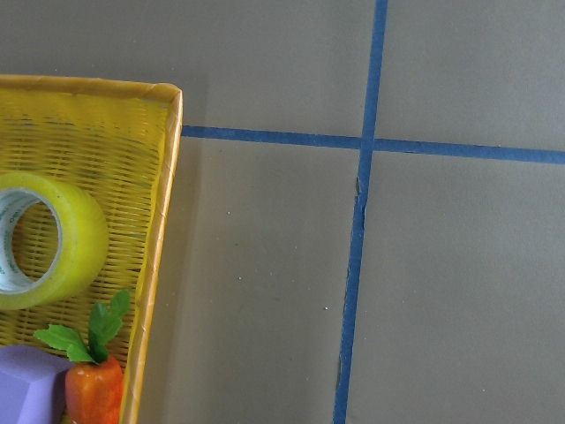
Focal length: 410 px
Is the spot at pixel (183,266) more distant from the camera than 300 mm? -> Yes
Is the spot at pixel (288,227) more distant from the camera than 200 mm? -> Yes
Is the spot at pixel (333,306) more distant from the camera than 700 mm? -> No
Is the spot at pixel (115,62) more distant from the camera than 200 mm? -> Yes
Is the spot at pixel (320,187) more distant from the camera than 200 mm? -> Yes
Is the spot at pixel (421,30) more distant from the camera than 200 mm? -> Yes
